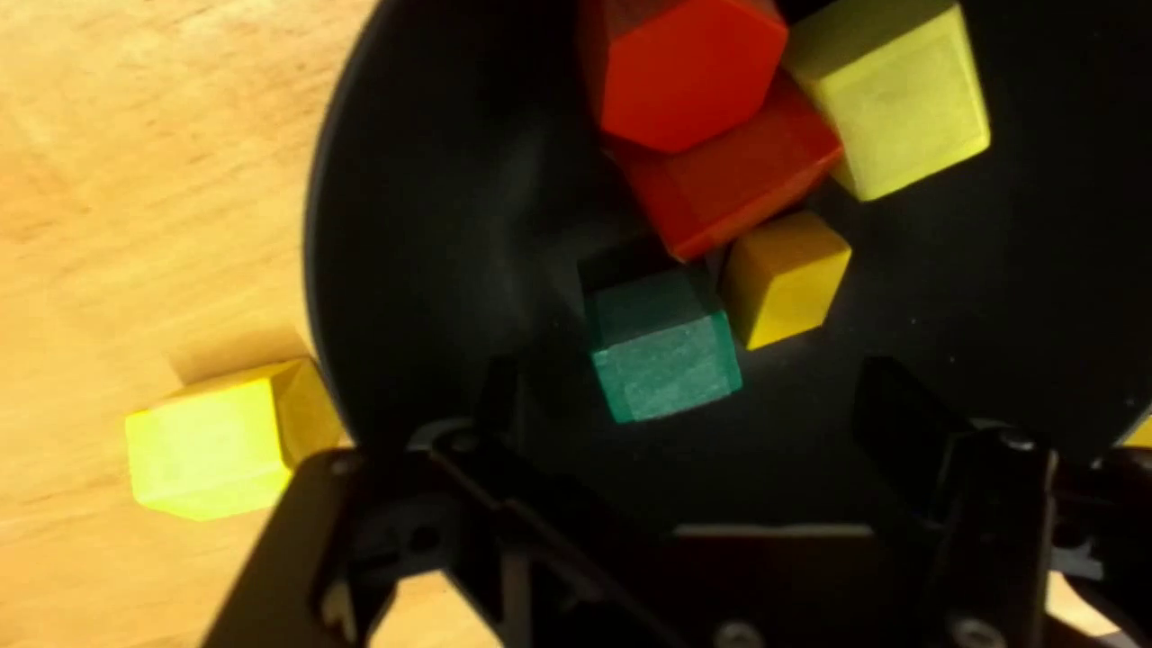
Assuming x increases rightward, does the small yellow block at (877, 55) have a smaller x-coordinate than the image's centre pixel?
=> No
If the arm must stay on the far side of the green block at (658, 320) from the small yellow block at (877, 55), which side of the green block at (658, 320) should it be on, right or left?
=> Left
